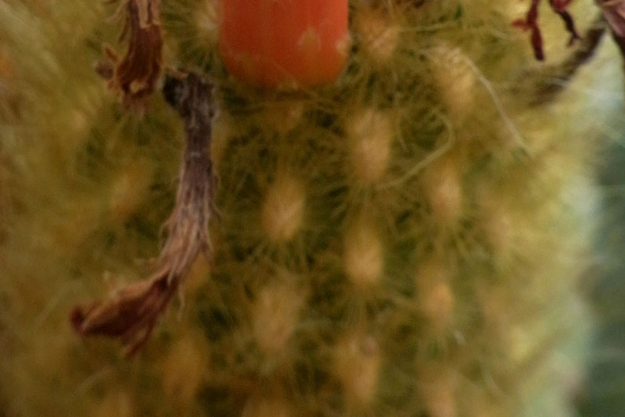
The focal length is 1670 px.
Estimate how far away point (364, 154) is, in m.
0.181
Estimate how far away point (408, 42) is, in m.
0.183
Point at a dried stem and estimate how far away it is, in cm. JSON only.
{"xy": [182, 228], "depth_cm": 16.6}
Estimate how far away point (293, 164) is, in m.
0.182
